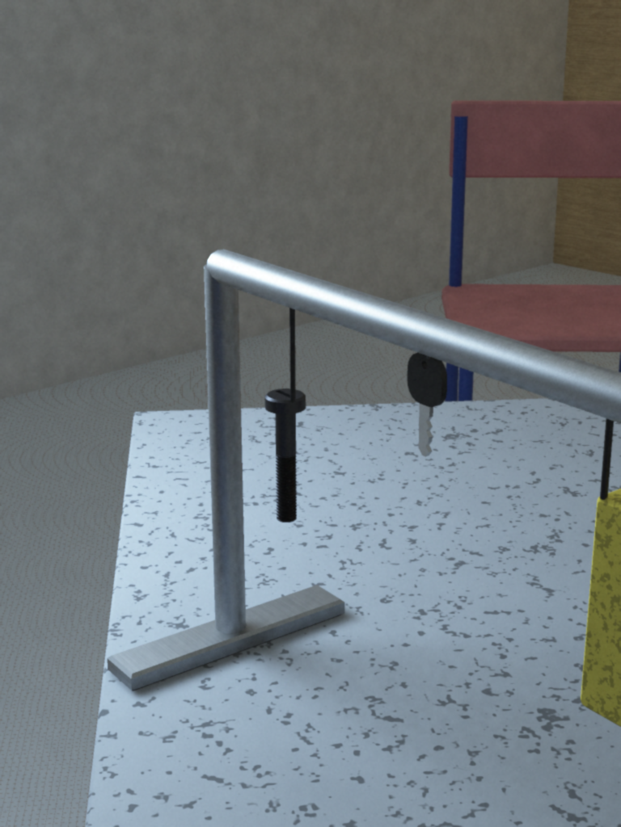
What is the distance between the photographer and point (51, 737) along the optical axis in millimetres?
1964

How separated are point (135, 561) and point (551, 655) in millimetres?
308

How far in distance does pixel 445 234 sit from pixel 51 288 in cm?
161.8

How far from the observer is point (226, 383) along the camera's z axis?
0.75 meters

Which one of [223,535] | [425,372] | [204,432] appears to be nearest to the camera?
[425,372]

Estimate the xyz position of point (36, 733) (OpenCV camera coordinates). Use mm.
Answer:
(-423, 495, 1975)

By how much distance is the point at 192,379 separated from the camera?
3.65m

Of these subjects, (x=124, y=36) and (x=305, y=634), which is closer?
(x=305, y=634)

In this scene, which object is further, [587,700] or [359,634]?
[359,634]

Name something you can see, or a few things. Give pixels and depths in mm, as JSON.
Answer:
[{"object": "key", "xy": [426, 392], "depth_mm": 607}]

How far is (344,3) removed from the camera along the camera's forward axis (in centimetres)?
397.7

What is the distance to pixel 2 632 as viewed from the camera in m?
2.27

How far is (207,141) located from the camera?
3750 mm

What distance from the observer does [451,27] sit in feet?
14.20

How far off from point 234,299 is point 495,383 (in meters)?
2.93

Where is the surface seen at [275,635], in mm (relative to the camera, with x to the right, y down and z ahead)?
(-22, 142, 816)

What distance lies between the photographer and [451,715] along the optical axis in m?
0.74

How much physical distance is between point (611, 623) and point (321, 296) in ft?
0.72
